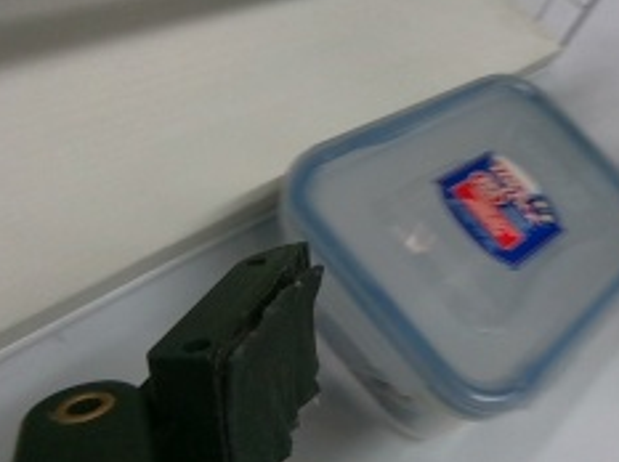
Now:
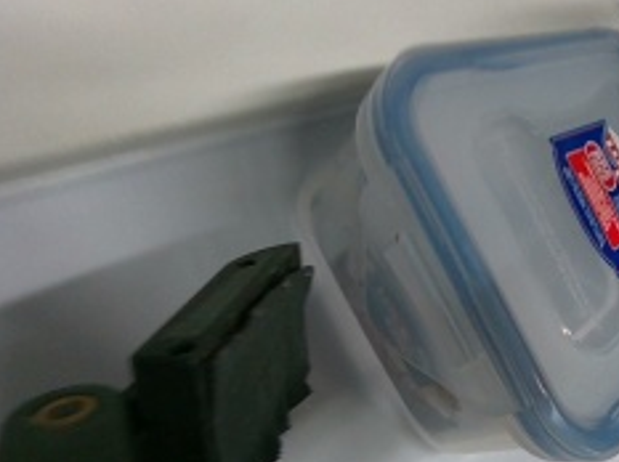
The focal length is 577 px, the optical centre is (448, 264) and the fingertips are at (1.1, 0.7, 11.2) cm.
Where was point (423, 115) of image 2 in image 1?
[321, 195]
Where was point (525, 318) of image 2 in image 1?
[424, 323]
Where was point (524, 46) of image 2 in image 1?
[410, 116]
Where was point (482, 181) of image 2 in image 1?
[376, 229]
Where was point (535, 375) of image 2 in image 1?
[438, 361]
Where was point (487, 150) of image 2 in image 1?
[380, 205]
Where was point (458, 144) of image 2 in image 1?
[352, 207]
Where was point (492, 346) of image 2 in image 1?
[400, 348]
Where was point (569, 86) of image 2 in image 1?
[457, 133]
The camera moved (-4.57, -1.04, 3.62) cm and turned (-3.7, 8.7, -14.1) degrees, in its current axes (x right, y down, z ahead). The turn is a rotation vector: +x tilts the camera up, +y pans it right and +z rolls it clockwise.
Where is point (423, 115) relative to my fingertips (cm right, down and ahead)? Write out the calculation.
Match in image 1: (321, 195)
Lens distortion: small
Without the rotation = (321, 195) rotated by (3.7, -8.7, 14.1) degrees = (251, 111)
Disparity in x = 251 - 423 = -172 px
Pixels from centre = 251 - 448 = -197 px
Depth = (focal length × move right - pixels from centre × move ahead) / disparity = (577 × (-4.57) - (-197) × 3.62) / (-172) = (-2636.89 - (-713.14)) / (-172) = -1923.75 / (-172) = 11.2 cm
Right of the camera = (x - centre x) × depth / focal length = (423 - 448) × 11.2 / 577 = -0.5 cm
Down from the camera = (y - centre y) × depth / focal length = (115 - 264) × 11.2 / 577 = -2.9 cm
Offset = (right, down, depth) - fingertips = (-0.5, -2.9, 11.2) - (1.1, 0.7, 11.2) = (-1.6, -3.6, 0.0) cm
Between the fingers? no
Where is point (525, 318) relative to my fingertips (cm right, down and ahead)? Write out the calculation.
Match in image 1: (424, 323)
Lens distortion: small
Without the rotation = (424, 323) rotated by (3.7, -8.7, 14.1) degrees = (327, 268)
Disparity in x = 327 - 525 = -198 px
Pixels from centre = 327 - 448 = -121 px
Depth = (focal length × move right - pixels from centre × move ahead) / disparity = (577 × (-4.57) - (-121) × 3.62) / (-198) = (-2636.89 - (-438.02)) / (-198) = -2198.87 / (-198) = 11.1 cm
Right of the camera = (x - centre x) × depth / focal length = (525 - 448) × 11.1 / 577 = 1.5 cm
Down from the camera = (y - centre y) × depth / focal length = (318 - 264) × 11.1 / 577 = 1.0 cm
Offset = (right, down, depth) - fingertips = (1.5, 1.0, 11.1) - (1.1, 0.7, 11.2) = (0.4, 0.3, -0.1) cm
Between the fingers? yes
